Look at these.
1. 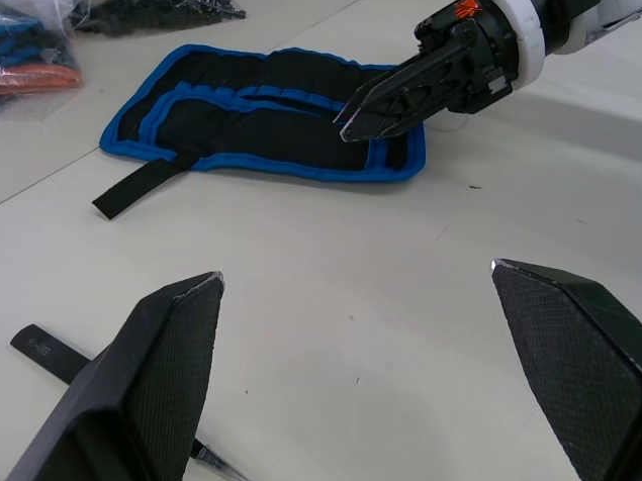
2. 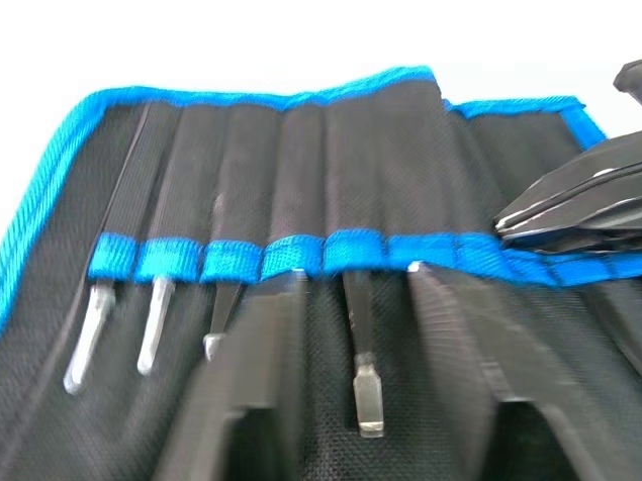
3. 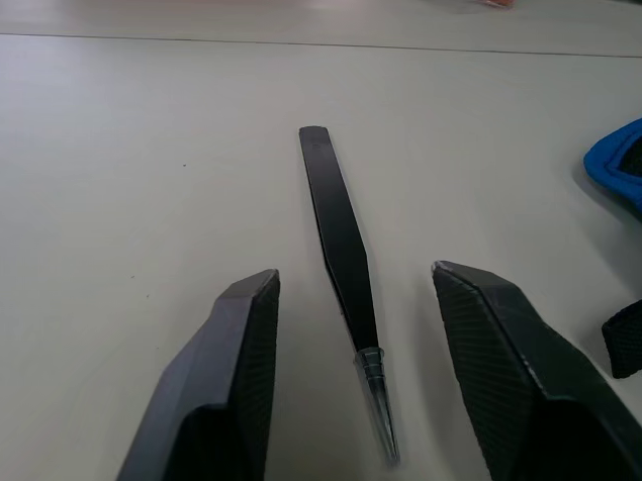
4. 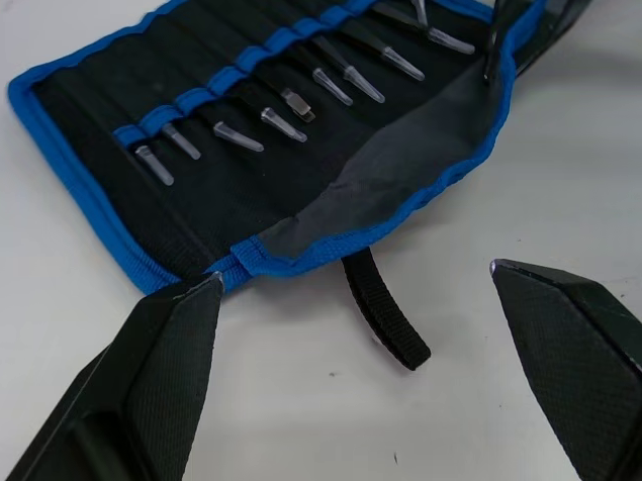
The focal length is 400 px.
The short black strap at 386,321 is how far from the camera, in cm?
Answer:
13.1 centimetres
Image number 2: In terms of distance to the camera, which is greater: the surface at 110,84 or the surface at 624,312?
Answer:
The surface at 110,84
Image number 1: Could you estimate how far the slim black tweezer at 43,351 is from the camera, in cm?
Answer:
17.0 centimetres
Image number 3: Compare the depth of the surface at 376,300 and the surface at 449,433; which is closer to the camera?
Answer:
The surface at 449,433
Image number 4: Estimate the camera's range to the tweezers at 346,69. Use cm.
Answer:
19.1 centimetres
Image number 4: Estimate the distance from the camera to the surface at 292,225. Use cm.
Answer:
14.9 centimetres
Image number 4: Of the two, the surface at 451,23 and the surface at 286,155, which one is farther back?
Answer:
The surface at 451,23
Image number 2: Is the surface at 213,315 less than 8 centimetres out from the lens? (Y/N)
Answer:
N
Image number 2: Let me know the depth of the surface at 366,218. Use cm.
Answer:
11.4 centimetres
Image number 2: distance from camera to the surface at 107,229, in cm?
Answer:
11.5 centimetres
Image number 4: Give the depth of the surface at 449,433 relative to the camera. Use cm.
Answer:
11.6 centimetres
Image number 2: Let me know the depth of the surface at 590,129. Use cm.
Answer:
15.0 centimetres
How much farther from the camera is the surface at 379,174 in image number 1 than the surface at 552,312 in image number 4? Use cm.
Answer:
16.9 centimetres
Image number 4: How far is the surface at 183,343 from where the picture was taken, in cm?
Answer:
7.5 centimetres
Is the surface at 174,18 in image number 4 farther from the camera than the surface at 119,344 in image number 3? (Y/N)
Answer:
Y
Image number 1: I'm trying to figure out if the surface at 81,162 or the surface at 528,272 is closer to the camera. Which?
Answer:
The surface at 528,272
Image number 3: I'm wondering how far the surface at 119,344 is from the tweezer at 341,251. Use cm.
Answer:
6.3 centimetres
